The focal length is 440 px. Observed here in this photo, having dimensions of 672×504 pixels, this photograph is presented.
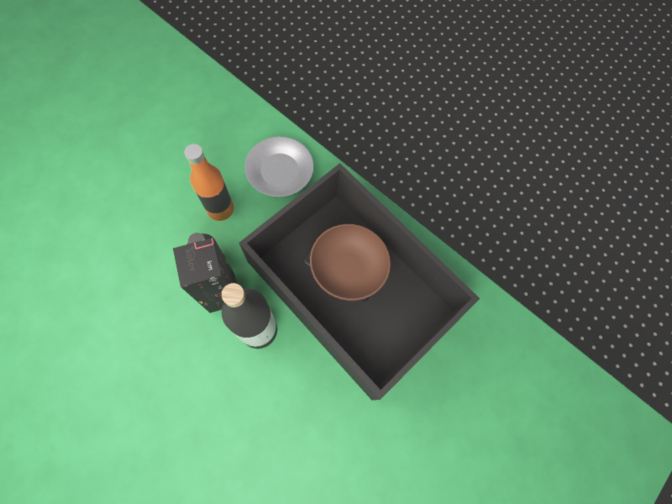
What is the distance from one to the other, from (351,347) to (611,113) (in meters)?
2.125

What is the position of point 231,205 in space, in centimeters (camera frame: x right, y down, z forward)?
(-22.6, -10.1, 94.4)

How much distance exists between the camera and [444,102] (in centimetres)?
220.3

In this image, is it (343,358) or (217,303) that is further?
(217,303)

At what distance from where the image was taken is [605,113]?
2228mm

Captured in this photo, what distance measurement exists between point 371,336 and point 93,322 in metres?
0.560

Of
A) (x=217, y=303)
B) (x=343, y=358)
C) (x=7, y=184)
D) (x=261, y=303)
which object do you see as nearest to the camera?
(x=261, y=303)

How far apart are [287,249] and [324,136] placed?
50.62 inches

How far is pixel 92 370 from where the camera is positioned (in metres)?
0.844

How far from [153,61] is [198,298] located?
678 mm

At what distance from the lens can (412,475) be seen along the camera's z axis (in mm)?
809

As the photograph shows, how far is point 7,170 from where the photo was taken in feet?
3.203

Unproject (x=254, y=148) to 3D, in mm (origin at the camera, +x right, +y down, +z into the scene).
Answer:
(-186, -238, 1002)

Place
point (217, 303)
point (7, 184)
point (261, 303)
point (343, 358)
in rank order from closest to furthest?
point (261, 303), point (343, 358), point (217, 303), point (7, 184)

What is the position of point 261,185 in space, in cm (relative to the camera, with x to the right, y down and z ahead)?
(-16.7, -15.0, 98.1)

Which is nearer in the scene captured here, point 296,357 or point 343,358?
point 343,358

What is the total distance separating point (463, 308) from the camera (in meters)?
0.797

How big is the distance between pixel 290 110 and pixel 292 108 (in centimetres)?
1.6

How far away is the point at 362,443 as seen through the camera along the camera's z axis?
82.4 cm

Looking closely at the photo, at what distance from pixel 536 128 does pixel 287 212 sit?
1.799 meters

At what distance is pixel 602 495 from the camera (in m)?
0.814

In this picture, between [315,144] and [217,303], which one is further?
[315,144]

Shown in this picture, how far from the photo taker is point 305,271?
928 millimetres
